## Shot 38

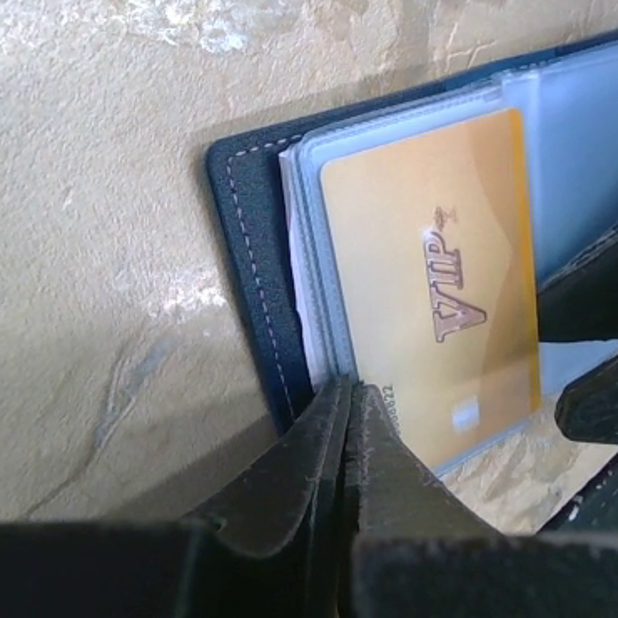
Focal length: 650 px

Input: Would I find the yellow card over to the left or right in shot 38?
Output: Right.
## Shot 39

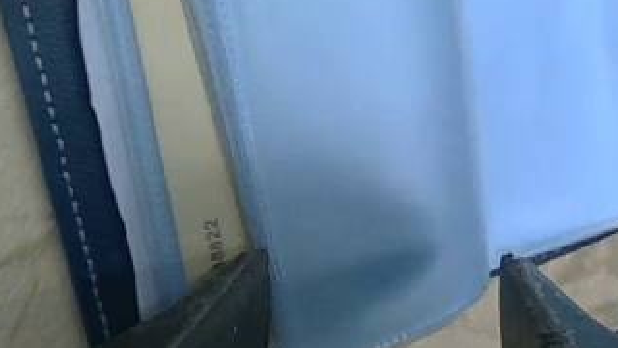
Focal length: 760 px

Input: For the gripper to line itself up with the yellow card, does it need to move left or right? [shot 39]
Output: Left.
